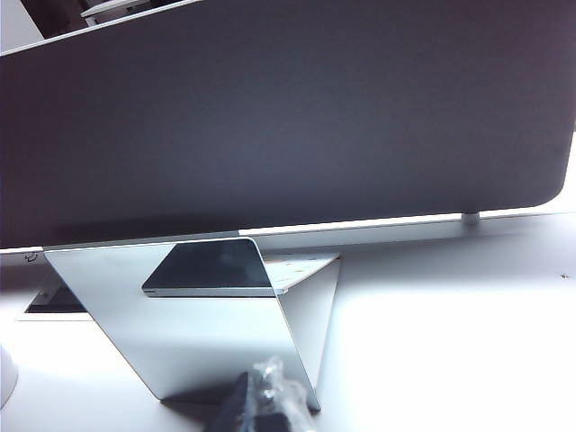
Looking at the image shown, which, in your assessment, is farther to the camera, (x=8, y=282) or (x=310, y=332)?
(x=8, y=282)

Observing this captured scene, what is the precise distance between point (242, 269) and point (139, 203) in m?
0.370

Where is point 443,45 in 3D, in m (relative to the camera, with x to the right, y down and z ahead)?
(0.148, -0.167, 0.406)

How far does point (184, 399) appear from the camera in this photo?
464 mm

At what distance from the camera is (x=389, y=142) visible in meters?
0.490

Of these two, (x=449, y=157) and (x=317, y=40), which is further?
(x=449, y=157)

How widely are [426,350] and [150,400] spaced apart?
1.055 feet

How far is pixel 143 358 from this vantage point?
1.382 feet

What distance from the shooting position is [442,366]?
427mm

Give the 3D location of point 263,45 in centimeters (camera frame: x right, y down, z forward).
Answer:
(-3.1, -17.7, 43.0)

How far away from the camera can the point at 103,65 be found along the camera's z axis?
1.556 feet

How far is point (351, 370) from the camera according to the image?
0.451 meters

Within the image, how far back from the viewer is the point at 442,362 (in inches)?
16.98

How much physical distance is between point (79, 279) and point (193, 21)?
0.908ft

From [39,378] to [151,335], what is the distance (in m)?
0.285

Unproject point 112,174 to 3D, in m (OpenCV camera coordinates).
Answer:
(-0.260, -0.058, 0.590)

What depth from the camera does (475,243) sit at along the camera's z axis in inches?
21.45

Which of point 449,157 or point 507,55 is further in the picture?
point 449,157

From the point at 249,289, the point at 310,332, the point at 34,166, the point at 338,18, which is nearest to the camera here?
the point at 249,289

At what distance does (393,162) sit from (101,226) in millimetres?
475

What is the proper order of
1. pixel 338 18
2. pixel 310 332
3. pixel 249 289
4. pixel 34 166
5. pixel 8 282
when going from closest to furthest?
1. pixel 249 289
2. pixel 338 18
3. pixel 310 332
4. pixel 34 166
5. pixel 8 282

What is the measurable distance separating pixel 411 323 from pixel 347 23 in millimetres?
333

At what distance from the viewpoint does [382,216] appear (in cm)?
57.4
